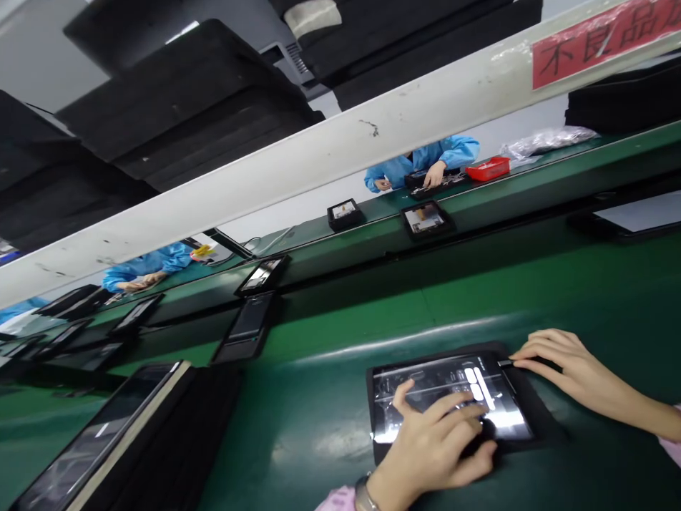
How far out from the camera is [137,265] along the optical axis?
5.791 ft

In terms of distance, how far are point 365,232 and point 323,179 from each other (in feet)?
2.326

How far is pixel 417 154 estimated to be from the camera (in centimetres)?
102.8

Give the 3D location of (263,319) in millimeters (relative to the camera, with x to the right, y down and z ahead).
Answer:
(-223, 251, 718)

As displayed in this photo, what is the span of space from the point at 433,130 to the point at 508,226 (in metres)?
0.527

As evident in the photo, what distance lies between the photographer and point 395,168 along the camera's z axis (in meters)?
1.084

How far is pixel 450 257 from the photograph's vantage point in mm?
531

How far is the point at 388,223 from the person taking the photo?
850mm

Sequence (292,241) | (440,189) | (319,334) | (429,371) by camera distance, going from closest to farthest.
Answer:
(429,371) < (319,334) < (440,189) < (292,241)

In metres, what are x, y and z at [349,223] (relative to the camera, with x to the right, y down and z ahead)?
(0.047, -0.191, 0.989)

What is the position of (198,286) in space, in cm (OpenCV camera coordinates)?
(-74.5, 22.0, 134.6)

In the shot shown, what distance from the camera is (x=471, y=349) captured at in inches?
13.55

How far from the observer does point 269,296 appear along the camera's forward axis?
0.783 meters

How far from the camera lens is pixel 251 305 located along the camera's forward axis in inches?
31.39

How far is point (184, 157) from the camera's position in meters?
0.209

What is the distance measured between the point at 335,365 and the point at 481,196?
784 millimetres

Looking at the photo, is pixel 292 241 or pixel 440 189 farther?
pixel 292 241

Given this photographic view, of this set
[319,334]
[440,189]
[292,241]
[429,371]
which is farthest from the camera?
[292,241]

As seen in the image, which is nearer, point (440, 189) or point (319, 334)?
point (319, 334)

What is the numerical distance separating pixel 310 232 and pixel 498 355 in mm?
976

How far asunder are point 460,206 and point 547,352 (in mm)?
612

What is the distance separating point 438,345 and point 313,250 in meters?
0.691
